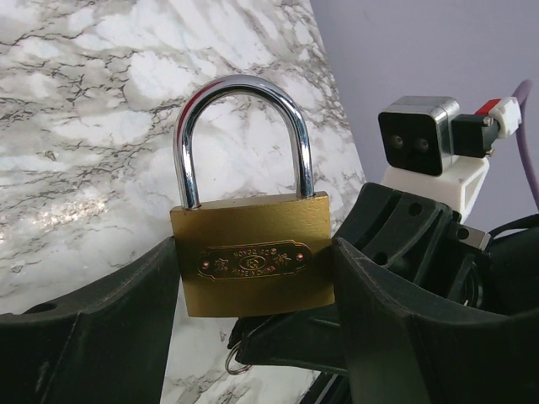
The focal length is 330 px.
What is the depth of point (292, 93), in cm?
45.9
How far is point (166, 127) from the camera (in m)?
0.276
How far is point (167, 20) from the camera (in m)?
0.303
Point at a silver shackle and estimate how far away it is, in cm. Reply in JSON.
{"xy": [221, 87], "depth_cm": 12.5}
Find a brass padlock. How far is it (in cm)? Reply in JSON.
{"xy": [255, 257], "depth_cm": 13.7}
